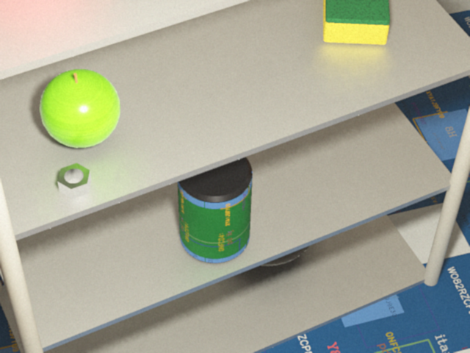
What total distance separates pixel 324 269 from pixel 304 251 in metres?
0.036

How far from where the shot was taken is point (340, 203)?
1.148 metres

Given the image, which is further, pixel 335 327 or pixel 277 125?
pixel 335 327

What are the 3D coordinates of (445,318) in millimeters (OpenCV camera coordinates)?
(256, 172, 1283)

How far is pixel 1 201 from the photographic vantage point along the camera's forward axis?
836 millimetres

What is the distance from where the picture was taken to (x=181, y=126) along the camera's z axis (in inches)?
38.03

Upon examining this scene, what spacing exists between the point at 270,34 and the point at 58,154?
0.819ft

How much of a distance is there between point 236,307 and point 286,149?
21.4 cm

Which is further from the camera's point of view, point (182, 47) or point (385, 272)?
point (385, 272)

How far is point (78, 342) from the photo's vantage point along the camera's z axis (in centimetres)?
124.5

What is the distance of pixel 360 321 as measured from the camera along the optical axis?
50.30 inches

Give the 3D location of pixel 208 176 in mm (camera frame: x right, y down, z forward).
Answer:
(-25, 0, 1027)

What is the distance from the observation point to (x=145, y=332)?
1255 millimetres

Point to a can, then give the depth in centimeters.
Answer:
(216,212), 102.3 centimeters

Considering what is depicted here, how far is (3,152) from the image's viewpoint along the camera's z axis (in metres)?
0.943

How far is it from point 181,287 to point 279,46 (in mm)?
262

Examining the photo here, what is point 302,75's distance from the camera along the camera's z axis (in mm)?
1010

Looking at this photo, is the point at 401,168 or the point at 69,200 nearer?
the point at 69,200
